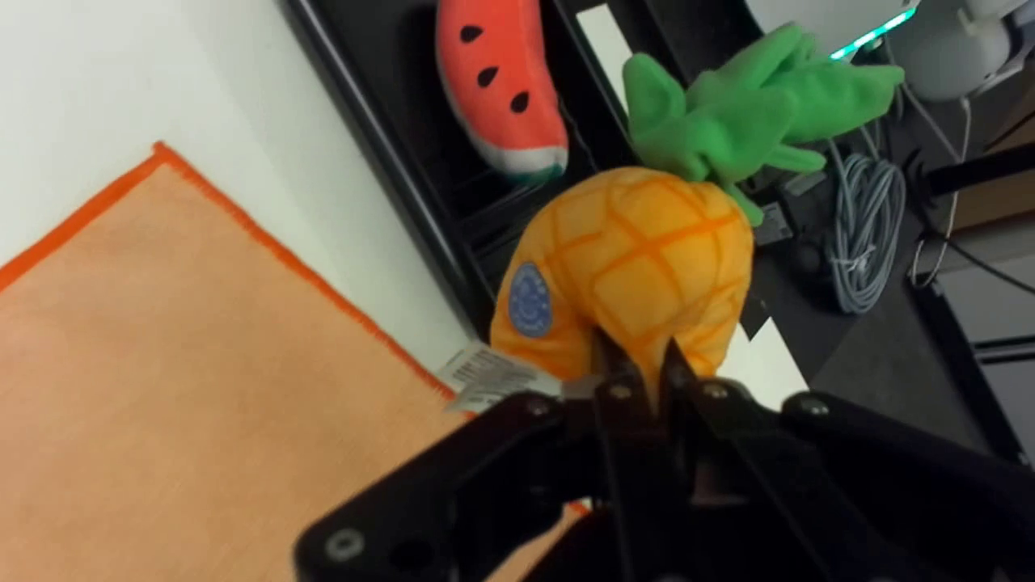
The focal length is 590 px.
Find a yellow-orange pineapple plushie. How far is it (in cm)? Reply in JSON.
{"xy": [631, 263], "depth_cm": 15.4}
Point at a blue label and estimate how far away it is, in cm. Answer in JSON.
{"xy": [530, 292], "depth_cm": 17.5}
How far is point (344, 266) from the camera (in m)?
0.257
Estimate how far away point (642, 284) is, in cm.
15.2
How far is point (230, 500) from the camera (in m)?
0.212
